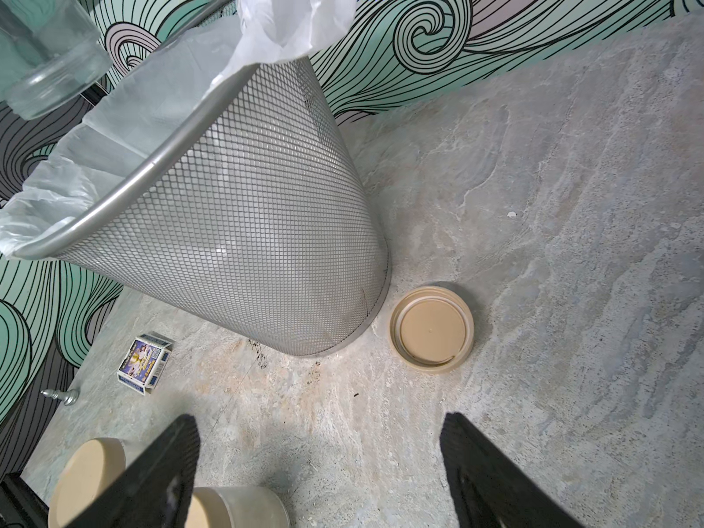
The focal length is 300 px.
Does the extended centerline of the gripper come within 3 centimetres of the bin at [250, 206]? No.
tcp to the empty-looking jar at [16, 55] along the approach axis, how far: 17.1 centimetres.
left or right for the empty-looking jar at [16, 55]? Left.
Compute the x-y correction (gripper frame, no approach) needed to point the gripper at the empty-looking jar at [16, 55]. Left 20.3 centimetres; up 11.4 centimetres.
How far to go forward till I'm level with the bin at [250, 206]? 11.2 centimetres.
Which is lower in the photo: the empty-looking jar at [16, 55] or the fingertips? The fingertips.
